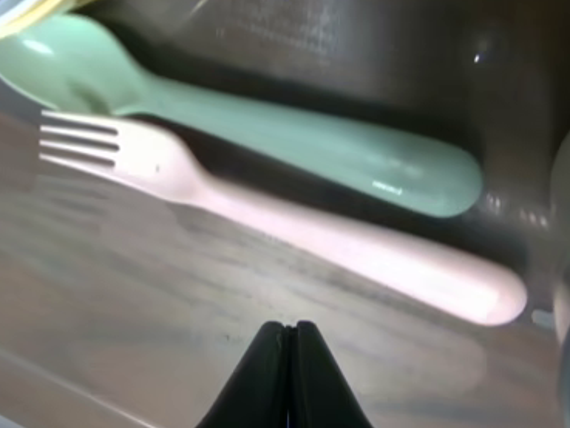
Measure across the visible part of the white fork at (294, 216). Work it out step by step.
Real size ≈ 17.0 cm
Opposite edges: (58, 126), (524, 304)
Size in pixels = √((524 - 58)² + (304 - 126)²) = 499 px
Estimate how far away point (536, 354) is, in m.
0.16
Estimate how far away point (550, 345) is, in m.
0.16
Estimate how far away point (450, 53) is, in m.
0.14
